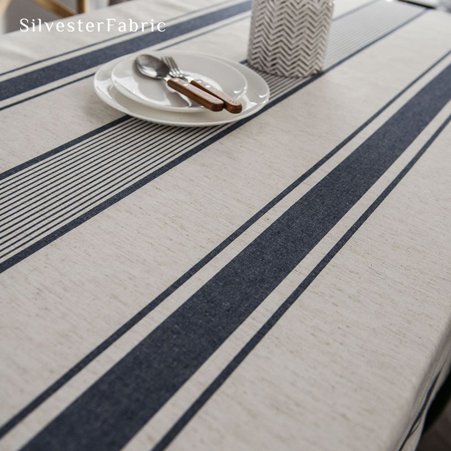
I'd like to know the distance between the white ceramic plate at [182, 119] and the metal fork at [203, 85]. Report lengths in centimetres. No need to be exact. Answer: 6
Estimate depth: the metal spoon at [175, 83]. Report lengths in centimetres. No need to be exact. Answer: 108
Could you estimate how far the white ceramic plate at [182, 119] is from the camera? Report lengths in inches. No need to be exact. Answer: 42
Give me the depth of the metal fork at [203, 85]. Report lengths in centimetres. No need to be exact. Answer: 107
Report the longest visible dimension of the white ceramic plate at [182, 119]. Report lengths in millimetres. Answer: 251
